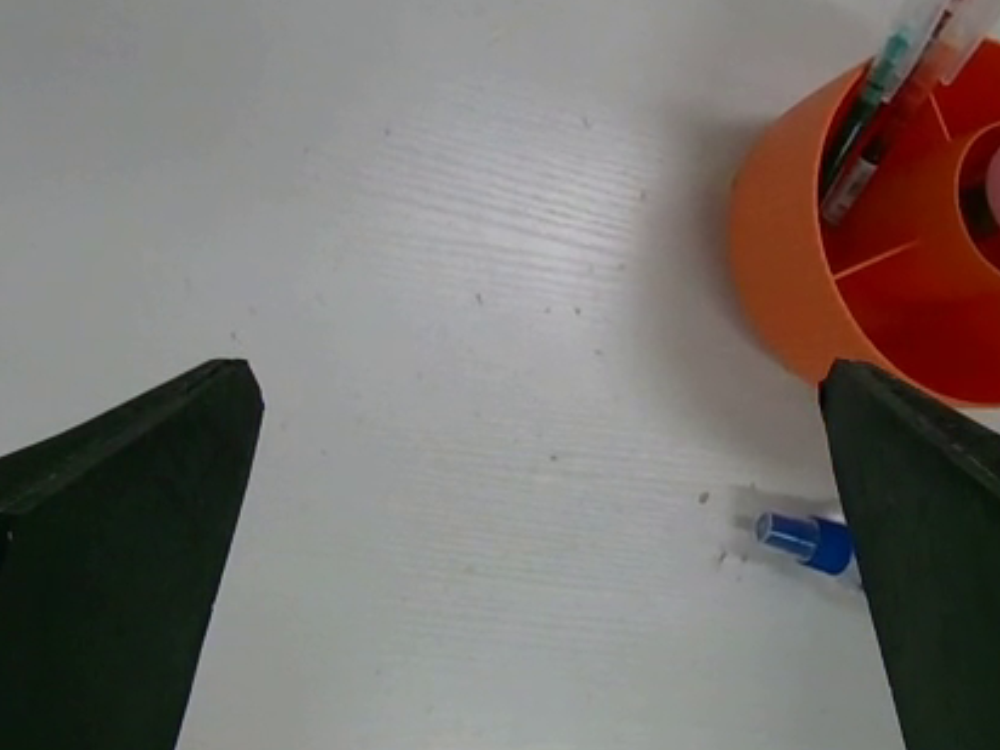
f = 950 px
<question>if the hand moves 7 cm straight ahead, does it still fall short of the orange container at [891, 287]
Reply YES or NO.</question>
<answer>YES</answer>
<question>How far is it, along the gripper's heading, from the fingertips to the blue cap at [816, 540] (centimeters)? Roughly is fine. Digits only.</question>
<answer>8</answer>
<question>how far left-right is the orange container at [891, 287] relative to the hand
Measure in centimeters. Roughly is fine. Digits only. Use signs: + is right.</question>
<answer>13</answer>
